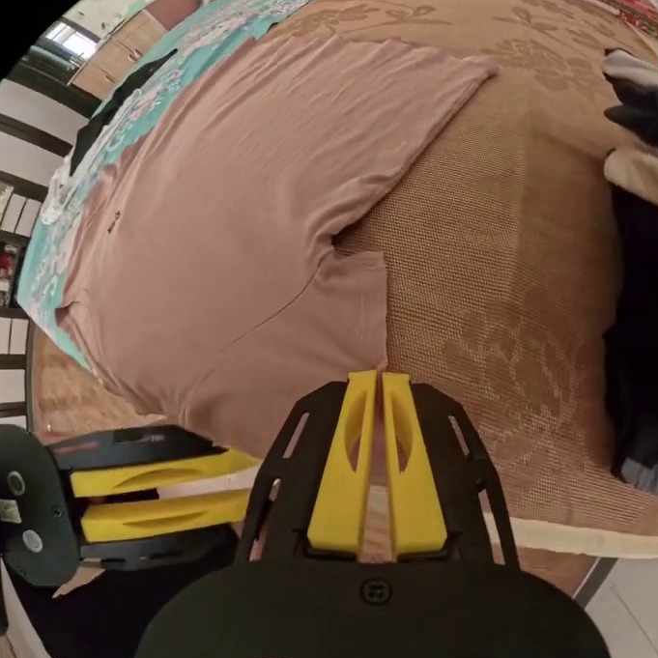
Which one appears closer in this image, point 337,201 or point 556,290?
point 556,290

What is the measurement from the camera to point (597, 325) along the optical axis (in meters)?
0.172

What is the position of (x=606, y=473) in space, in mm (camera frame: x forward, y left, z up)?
(139, -257, -124)

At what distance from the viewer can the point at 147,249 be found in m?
0.361

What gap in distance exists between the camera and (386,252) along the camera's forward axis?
0.249 m

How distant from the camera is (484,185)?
0.229 metres

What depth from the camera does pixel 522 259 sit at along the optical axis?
8.09 inches

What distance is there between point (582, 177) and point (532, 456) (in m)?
0.308

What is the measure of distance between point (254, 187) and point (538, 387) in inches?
14.60

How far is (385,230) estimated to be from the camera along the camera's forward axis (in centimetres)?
25.3

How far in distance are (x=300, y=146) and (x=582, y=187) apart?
1.071 feet

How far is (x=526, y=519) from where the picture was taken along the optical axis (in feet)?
0.525

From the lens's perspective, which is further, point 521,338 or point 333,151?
point 333,151

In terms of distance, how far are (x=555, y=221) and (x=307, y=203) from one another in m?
0.252

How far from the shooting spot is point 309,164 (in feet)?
0.967

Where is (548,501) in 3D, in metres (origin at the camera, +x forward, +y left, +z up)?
(0.156, -0.195, -0.149)

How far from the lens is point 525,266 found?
0.668ft

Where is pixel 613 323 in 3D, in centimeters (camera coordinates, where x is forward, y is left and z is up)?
(16.6, -26.2, 2.1)

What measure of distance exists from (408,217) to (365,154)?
3.90 inches

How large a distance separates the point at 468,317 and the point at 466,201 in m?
0.119

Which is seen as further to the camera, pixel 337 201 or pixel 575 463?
pixel 337 201
